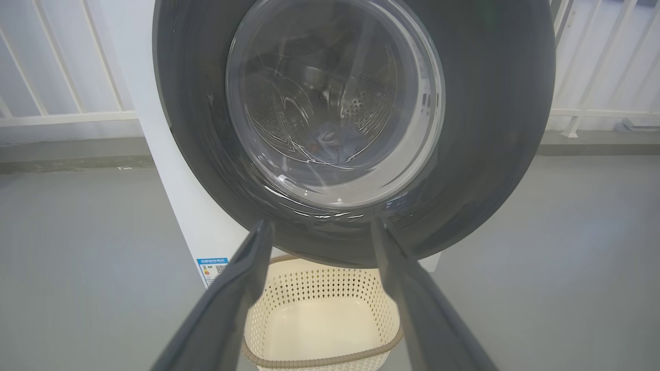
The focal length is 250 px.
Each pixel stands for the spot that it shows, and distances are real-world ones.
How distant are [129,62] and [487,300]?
2.747ft

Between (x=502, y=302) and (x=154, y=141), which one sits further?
(x=502, y=302)

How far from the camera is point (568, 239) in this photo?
0.784 m

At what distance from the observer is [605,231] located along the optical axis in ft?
2.667

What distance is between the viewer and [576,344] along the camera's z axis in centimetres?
49.6

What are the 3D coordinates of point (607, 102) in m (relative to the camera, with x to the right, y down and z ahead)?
(1.612, -0.463, 1.385)

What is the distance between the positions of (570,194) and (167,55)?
141.8cm

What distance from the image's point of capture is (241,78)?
0.377 metres

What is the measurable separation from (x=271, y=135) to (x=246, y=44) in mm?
146

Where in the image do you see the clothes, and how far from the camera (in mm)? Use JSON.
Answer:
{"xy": [330, 141], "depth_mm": 470}

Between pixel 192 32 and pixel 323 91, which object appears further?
pixel 323 91

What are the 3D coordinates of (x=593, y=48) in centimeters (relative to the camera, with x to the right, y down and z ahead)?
(138.5, -70.5, 124.6)

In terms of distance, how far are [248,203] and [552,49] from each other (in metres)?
0.431

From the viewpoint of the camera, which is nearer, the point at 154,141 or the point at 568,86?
the point at 154,141

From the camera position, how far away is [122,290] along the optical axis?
61.7 cm

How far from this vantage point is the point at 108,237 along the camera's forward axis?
74.3 cm

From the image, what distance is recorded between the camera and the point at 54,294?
1.918 feet

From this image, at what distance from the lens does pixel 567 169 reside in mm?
1229
